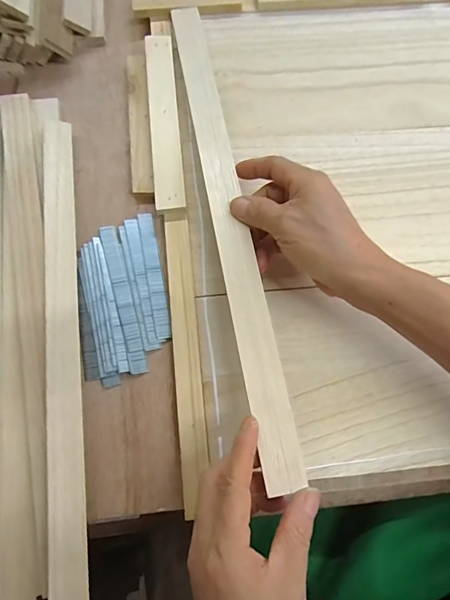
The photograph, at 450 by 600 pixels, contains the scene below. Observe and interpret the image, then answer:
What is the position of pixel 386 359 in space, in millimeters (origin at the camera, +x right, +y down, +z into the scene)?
(132, 49, 339)

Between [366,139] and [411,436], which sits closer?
[411,436]

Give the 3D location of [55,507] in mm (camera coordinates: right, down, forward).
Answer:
(-117, 143, 284)

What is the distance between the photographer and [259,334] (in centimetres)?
30.0

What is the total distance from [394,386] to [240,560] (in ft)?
0.604

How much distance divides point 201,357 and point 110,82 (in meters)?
0.299

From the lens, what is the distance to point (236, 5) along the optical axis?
16.84 inches

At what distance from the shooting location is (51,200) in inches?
14.19

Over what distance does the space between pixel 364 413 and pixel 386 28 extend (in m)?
0.394

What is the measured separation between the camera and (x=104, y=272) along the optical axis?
355mm

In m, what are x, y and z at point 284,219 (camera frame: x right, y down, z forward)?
(0.041, -0.056, 0.287)

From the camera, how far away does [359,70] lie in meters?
0.424

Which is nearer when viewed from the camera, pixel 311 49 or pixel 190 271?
pixel 190 271

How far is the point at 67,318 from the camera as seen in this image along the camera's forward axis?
0.330 metres

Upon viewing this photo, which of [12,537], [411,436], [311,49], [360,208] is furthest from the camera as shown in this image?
[311,49]

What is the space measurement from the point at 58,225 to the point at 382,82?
1.142 feet

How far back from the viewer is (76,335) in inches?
12.94

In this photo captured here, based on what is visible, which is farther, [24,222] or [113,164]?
[113,164]

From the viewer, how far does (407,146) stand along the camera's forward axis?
1.314 feet

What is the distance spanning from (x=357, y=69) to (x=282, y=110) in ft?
0.315

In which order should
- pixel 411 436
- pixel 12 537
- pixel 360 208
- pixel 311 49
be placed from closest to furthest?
1. pixel 12 537
2. pixel 411 436
3. pixel 360 208
4. pixel 311 49

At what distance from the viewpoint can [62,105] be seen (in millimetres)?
409

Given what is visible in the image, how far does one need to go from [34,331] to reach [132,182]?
0.516 ft
